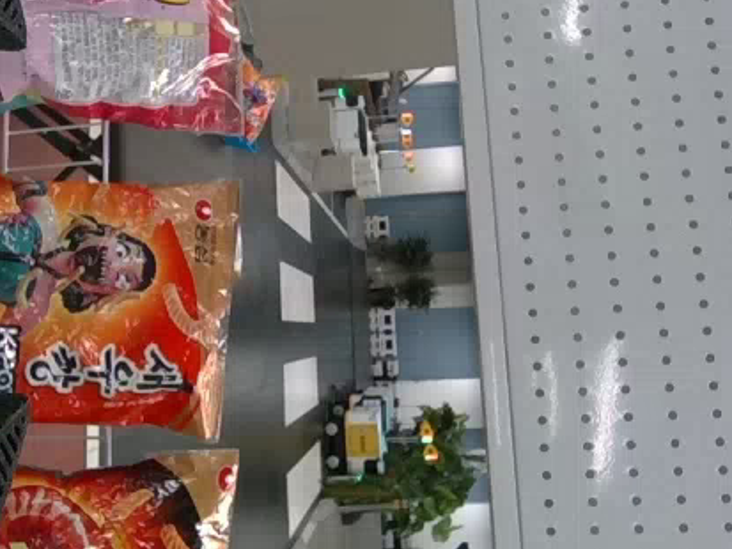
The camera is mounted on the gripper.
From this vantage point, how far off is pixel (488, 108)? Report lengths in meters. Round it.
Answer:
0.45 meters.
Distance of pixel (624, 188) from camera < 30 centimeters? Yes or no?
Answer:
No.
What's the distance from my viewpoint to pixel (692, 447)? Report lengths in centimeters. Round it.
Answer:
42 centimeters.
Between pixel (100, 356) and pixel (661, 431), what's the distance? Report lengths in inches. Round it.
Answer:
13 inches.
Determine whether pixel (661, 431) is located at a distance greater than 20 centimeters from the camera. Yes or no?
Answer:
Yes.
